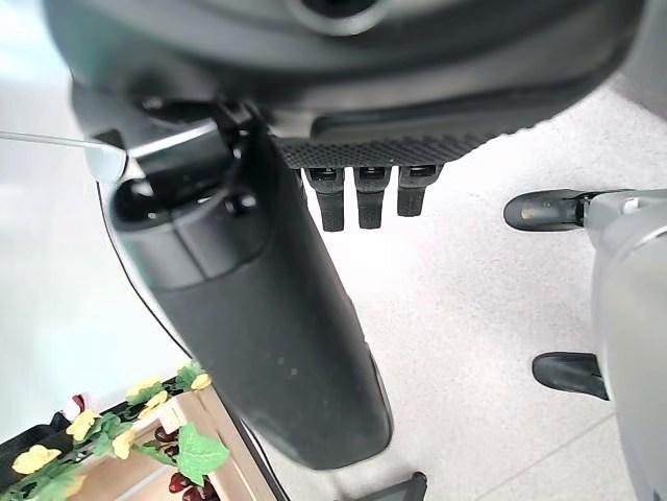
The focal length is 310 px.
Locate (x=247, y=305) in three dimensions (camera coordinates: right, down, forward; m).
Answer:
(-0.017, 0.009, 0.062)

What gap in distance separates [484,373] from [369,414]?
637 millimetres

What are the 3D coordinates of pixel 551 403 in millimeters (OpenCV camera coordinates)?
(413, 272, 587)

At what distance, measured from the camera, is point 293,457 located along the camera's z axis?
0.304 feet

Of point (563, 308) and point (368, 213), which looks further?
point (563, 308)

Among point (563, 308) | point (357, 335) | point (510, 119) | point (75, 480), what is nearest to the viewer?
point (510, 119)

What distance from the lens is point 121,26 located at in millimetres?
37

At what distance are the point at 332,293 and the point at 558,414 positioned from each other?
0.72 m

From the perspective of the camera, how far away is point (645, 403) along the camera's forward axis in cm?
19.0

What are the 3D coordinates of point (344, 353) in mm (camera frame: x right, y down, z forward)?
(3, 24, 81)

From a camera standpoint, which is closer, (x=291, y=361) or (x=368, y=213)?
(x=291, y=361)

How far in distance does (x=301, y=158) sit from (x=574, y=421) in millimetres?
748

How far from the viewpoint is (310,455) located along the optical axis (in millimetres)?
92

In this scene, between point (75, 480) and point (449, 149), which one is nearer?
point (449, 149)

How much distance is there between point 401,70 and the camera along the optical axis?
0.151 feet

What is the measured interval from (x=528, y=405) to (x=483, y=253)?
12.16 inches

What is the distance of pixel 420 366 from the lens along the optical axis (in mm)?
684

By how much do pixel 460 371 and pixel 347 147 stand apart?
683 millimetres

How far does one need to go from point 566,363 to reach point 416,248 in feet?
1.09

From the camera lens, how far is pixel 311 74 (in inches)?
1.80

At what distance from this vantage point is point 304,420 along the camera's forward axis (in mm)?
84

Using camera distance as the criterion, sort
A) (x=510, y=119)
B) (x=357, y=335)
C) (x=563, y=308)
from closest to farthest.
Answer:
1. (x=510, y=119)
2. (x=357, y=335)
3. (x=563, y=308)

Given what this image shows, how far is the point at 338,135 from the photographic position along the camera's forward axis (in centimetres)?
6.1
